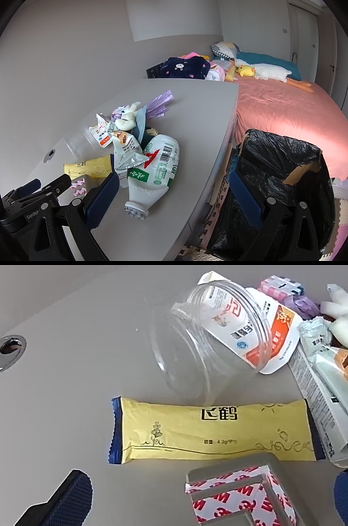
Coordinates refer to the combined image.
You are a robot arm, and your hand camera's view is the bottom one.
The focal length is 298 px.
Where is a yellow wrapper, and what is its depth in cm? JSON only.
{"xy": [214, 430], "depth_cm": 18.8}
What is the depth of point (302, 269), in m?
0.414
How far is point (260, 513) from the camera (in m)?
0.163
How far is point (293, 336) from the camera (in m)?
0.233
